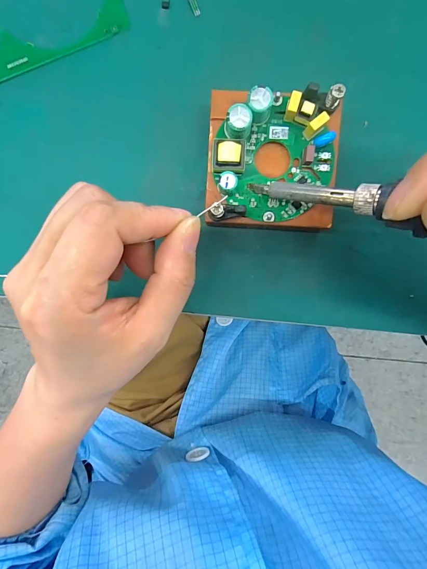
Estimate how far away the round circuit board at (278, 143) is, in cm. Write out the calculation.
Endpoints: (268, 87), (268, 228)
True span ~ 7.5 cm
Span in the image = 228 - 87 = 141 px
Focal length ~ 310 px
Depth = focal length * true span / span in the image = 310 * 7.5 / 141 = 16.5 cm
